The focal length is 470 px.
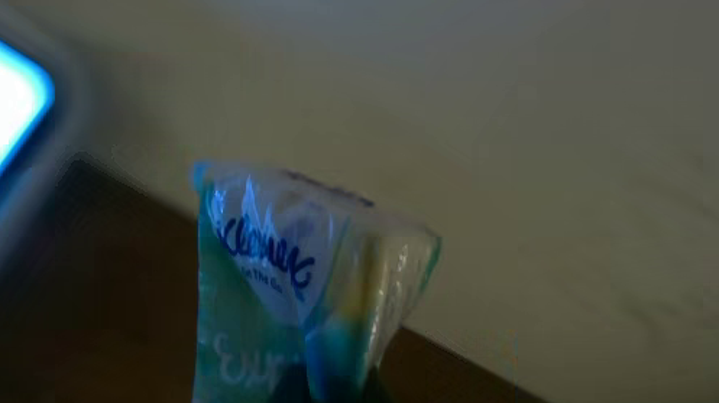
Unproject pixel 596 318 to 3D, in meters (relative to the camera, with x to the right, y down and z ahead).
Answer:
(0.157, 0.078, 0.318)

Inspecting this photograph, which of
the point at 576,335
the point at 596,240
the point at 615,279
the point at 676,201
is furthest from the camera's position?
the point at 576,335

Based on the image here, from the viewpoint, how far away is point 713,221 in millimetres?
242

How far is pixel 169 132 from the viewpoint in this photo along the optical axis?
22.4 centimetres

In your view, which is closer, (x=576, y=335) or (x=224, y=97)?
(x=224, y=97)

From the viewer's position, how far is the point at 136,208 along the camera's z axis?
0.241 m

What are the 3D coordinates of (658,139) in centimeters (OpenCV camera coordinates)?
(12.7, -2.6, 20.8)

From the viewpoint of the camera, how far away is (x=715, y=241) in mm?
253

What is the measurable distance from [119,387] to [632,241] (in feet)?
0.869

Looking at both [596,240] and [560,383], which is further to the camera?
[560,383]

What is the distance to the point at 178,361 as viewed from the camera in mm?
220

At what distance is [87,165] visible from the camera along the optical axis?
23.1cm

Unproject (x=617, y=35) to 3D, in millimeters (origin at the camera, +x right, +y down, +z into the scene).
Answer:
(92, -60, 176)

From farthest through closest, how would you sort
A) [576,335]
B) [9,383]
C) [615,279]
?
[576,335], [615,279], [9,383]

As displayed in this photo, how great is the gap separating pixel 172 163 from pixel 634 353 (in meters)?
0.341

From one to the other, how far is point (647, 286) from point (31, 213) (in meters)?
0.333

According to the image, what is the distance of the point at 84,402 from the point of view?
0.184 m

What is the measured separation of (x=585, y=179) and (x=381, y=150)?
9.7 centimetres

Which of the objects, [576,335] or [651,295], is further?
[576,335]

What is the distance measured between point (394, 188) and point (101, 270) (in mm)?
148

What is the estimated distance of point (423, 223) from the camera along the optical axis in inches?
10.20

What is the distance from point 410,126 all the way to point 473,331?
0.196 metres

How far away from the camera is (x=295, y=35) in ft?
0.603
